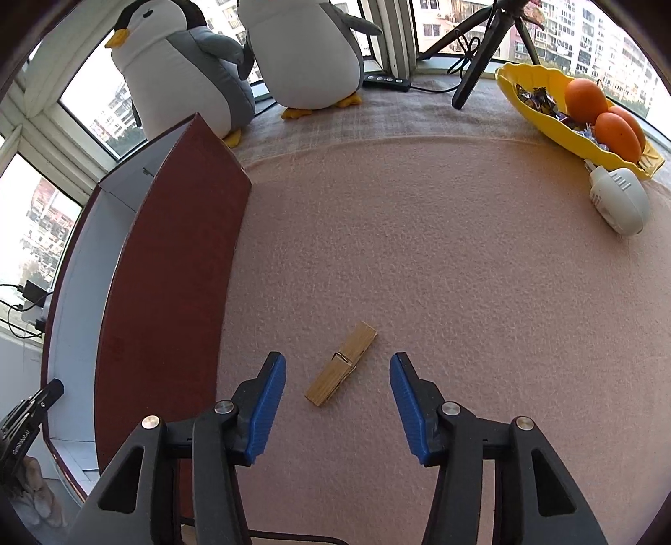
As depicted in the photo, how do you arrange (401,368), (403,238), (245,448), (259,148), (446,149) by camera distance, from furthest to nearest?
1. (259,148)
2. (446,149)
3. (403,238)
4. (401,368)
5. (245,448)

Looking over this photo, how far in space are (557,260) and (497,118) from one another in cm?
19.0

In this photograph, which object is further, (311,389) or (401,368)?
(311,389)

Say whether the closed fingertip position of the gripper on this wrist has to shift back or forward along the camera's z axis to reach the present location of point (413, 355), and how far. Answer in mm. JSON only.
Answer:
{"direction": "forward", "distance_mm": 23}

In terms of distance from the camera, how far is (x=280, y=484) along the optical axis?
140 mm

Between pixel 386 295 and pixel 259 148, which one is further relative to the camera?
pixel 259 148

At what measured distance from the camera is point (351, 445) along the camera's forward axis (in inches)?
5.58

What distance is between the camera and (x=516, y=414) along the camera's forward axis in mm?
121

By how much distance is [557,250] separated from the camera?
14.7cm

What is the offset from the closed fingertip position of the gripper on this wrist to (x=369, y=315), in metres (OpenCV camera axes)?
(0.020, -0.021, 0.039)

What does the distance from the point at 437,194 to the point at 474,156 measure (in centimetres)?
6.8

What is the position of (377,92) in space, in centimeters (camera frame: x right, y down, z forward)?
(5.4, -26.4, 26.6)

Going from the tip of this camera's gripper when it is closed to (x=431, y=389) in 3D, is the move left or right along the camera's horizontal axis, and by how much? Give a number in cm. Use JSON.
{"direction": "right", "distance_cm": 3.4}

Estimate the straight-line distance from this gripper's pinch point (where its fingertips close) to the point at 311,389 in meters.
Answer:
0.038

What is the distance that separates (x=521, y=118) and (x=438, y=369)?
31.3 centimetres

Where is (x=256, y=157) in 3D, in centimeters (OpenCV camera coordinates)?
(-9.5, -15.9, 26.6)

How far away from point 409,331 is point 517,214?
13.3 cm

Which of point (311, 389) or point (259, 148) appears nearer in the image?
point (311, 389)

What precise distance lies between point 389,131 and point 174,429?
0.292 meters

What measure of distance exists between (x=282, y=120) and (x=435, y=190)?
0.769ft

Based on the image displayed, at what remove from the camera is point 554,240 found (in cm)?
15.0

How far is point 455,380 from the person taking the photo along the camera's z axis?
14.1cm

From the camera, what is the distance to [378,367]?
155mm

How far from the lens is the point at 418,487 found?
4.77 inches

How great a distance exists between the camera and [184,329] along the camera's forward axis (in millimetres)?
151

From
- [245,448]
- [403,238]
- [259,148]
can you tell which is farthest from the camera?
[259,148]

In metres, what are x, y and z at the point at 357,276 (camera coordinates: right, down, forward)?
(0.014, -0.010, 0.180)
